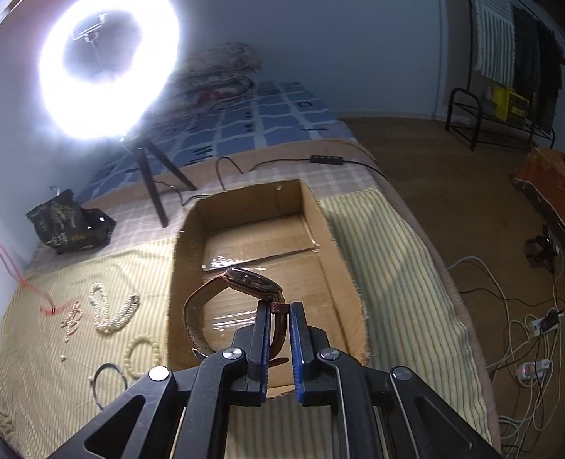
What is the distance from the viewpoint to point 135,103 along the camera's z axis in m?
0.29

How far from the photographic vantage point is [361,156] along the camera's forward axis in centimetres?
49.6

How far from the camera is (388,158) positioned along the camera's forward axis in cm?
112.9

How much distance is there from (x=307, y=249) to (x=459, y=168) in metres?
1.26

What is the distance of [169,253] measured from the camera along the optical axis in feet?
1.14

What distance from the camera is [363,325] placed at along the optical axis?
17.5 cm

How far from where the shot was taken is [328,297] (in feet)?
0.85

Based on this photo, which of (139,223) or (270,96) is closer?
(139,223)

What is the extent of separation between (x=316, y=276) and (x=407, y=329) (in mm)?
127

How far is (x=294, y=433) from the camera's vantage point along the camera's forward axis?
16.1 cm

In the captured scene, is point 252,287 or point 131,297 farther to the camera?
point 131,297

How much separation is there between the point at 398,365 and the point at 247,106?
1062mm

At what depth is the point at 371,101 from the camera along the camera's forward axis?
150.3 cm

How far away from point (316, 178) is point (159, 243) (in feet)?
1.01

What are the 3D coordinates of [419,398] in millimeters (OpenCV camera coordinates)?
(43, 51, 50)

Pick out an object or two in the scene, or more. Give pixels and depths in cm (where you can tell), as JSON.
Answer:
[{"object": "blue checked quilt", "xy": [274, 119], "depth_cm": 77.6}, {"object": "watch", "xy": [252, 281], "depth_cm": 11.9}, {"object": "open cardboard box", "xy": [343, 270], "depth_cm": 22.2}, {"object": "smaller bead strand", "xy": [71, 320]}, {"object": "pearl necklace", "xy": [110, 327]}, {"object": "pale bead bracelet", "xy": [139, 356]}]

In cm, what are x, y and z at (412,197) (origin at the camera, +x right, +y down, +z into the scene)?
(54.8, -14.2, 89.5)

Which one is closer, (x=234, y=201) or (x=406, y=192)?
(x=234, y=201)
